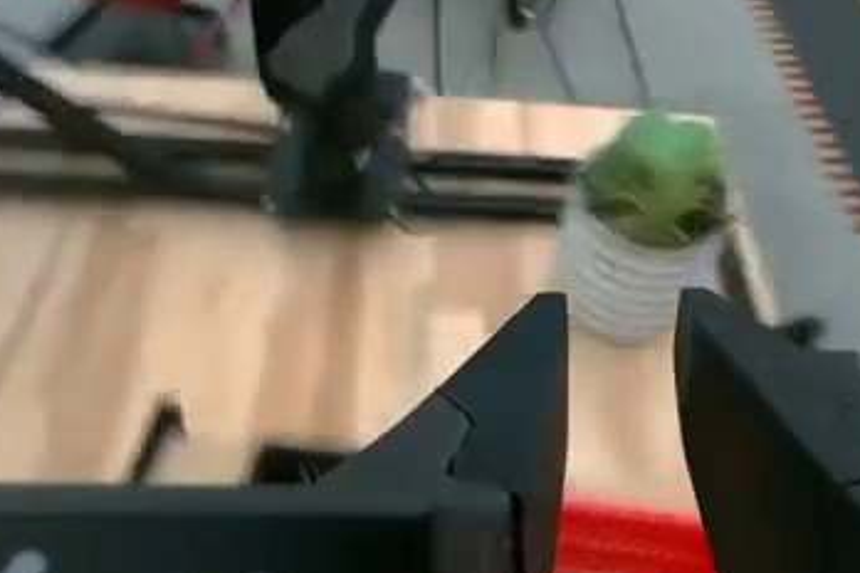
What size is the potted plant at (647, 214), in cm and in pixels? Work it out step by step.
True span ≈ 19.9 cm
Opposite edges: (614, 340), (673, 118)
Span in pixels = √((673 − 614)² + (340 − 118)²) = 230 px
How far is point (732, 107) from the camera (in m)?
2.09
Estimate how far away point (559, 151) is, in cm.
82.2
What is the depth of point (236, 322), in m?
0.66
